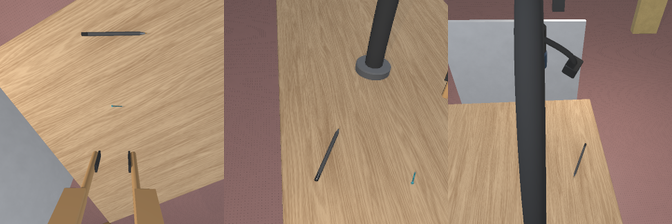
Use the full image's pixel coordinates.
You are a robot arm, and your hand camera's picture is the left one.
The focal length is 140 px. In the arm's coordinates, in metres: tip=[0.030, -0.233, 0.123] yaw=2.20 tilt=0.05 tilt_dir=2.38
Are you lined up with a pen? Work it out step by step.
Pen: at (112, 33)
Going straight down, the gripper lands at: (115, 104)
Error right in the image ≈ -0.006 m
Error up in the image ≈ 0.159 m
Image right, in the arm's axes = (cos(yaw), sin(yaw)) = (cos(2.20), sin(2.20)) = (-0.589, 0.808)
Image up, in the arm's axes = (-sin(yaw), cos(yaw)) = (-0.808, -0.589)
Move = error right × image right + error up × image up = -0.006 × (-0.589, 0.808) + 0.159 × (-0.808, -0.589) = (-0.125, -0.098) m
Target = tip + move = (0.030, -0.233) + (-0.125, -0.098) = (-0.095, -0.331) m
Distance to move = √((-0.125)² + (-0.098)²) = 0.159 m
Lined up (within 0.02 m)? 0.159 ≥ 0.02, so no
